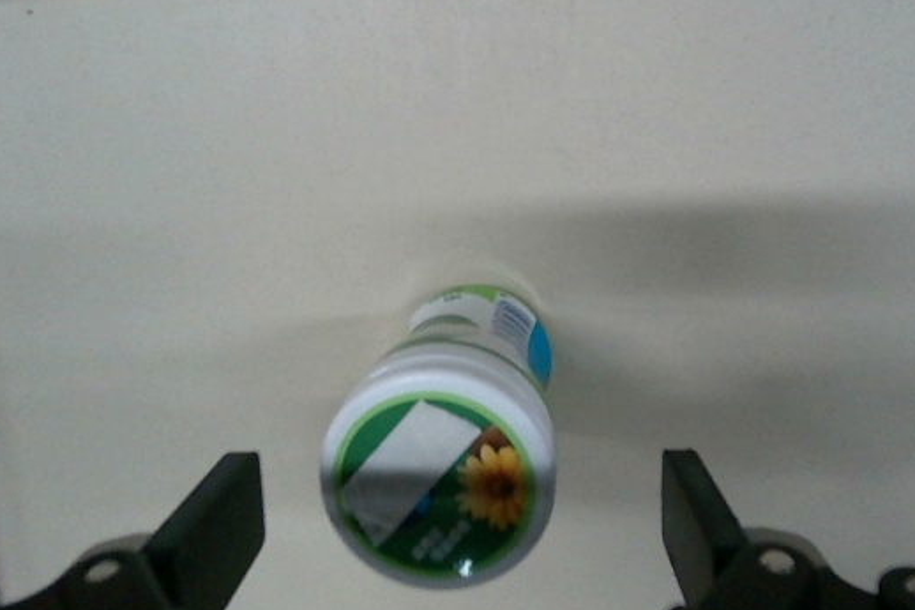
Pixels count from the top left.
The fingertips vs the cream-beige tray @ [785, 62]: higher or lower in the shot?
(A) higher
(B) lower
B

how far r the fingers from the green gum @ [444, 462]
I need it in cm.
0.6 centimeters

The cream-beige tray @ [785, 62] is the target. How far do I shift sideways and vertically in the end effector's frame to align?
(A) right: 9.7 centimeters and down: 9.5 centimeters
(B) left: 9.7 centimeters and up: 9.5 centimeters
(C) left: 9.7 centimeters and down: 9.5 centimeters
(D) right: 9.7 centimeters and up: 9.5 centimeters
D

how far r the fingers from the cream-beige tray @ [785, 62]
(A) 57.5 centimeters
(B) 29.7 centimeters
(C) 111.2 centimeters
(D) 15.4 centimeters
D

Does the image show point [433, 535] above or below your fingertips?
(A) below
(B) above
A

